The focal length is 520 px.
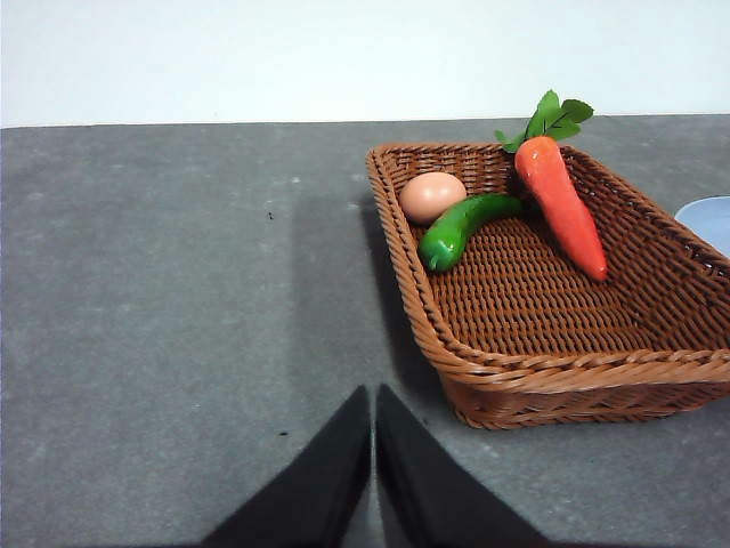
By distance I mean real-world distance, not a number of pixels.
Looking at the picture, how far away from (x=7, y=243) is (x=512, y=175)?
1.404 feet

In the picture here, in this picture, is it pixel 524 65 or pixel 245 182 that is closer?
pixel 245 182

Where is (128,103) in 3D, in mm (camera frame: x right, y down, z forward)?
(-311, -217, 661)

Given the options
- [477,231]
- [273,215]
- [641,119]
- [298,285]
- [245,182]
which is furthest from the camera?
[641,119]

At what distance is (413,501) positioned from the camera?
75 millimetres

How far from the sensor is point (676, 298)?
32.0 centimetres

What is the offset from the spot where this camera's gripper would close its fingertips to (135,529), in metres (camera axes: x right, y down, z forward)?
(-0.103, 0.079, 0.099)

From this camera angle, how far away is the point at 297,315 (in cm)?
35.1

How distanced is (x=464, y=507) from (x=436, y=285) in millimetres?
294

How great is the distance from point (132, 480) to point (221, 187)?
33.8 cm

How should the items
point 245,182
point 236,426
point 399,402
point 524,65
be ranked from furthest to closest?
point 524,65, point 245,182, point 236,426, point 399,402

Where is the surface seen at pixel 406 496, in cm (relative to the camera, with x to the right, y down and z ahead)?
(0.5, 3.3, 7.9)

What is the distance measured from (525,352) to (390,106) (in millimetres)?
512

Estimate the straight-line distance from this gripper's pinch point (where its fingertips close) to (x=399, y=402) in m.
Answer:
0.01

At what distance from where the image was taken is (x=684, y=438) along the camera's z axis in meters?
0.27

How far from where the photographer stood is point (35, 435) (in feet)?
0.86

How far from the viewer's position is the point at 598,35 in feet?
2.43

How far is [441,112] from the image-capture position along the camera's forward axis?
75.4cm

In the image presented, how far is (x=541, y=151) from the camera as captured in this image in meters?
0.43

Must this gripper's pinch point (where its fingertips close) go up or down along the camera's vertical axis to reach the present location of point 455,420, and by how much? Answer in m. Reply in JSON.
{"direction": "down", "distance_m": 0.048}

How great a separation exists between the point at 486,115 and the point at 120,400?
2.133 feet

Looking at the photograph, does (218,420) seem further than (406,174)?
No

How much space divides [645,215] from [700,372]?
0.17 metres

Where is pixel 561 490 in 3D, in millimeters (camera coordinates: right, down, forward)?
(88, 101, 245)

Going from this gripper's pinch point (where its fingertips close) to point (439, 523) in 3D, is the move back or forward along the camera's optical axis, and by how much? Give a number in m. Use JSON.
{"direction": "back", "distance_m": 0.054}

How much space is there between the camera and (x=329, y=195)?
1.698 ft

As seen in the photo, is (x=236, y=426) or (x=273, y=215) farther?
(x=273, y=215)
